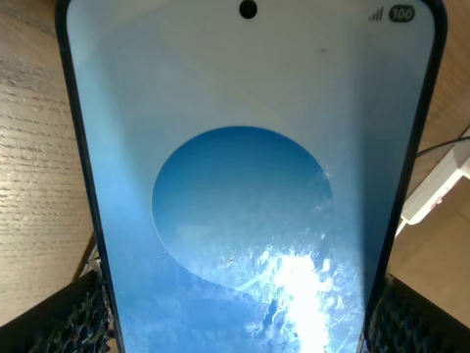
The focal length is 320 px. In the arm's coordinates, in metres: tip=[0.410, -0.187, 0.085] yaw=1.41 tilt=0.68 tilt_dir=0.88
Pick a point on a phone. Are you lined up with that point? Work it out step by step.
Phone: at (250, 102)
Where the gripper would land if it went straight down: (242, 289)
Offset right in the picture ≈ 0.008 m
Offset up in the picture ≈ 0.056 m
Picture right, in the arm's axes = (cos(yaw), sin(yaw)) = (cos(1.41), sin(1.41)) = (0.160, 0.987)
Picture up, in the arm's axes = (-sin(yaw), cos(yaw)) = (-0.987, 0.160)
Move = offset right · picture right + offset up · picture up = 0.008 · (0.160, 0.987) + 0.056 · (-0.987, 0.160) = (-0.054, 0.017) m
New position = tip + move = (0.410, -0.187) + (-0.054, 0.017) = (0.356, -0.170) m
Distance to move = √((-0.054)² + 0.017²) = 0.057 m
Lined up (within 0.02 m)? 0.057 ≥ 0.02, so no
